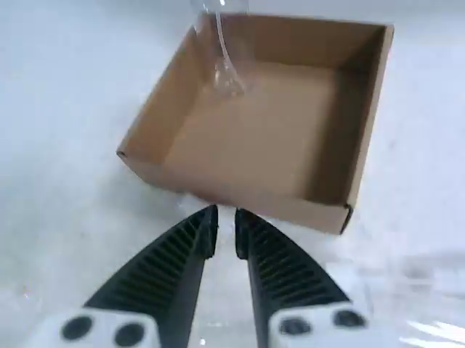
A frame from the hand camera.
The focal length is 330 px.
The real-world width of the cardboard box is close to 158 millimetres.
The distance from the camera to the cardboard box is 274 millimetres.
